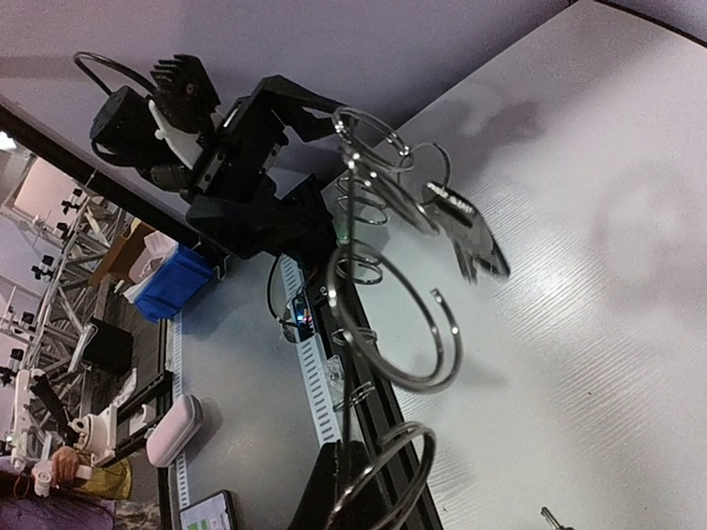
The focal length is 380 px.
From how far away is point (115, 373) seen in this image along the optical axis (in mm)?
2720

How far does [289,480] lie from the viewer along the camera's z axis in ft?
1.549

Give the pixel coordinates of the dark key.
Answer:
(471, 234)

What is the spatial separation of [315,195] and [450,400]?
47.5 cm

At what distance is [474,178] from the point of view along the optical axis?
516mm

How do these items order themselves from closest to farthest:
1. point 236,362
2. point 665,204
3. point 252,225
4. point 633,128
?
point 252,225 → point 665,204 → point 633,128 → point 236,362

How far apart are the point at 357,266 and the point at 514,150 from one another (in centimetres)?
29.4

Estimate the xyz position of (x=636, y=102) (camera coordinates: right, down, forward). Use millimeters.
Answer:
(411, -230, 385)

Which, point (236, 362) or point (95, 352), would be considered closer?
point (236, 362)

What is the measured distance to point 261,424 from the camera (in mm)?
555

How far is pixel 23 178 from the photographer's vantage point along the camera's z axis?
3132mm

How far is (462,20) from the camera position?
597mm

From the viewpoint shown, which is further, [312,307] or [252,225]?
[312,307]

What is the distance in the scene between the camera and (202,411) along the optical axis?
2.160ft

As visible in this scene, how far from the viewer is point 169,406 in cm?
74.0

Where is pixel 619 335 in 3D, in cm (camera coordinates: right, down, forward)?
(28.0, 7.0, 31.0)

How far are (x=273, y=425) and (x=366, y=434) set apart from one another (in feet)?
0.555

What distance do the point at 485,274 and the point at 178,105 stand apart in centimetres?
38.0
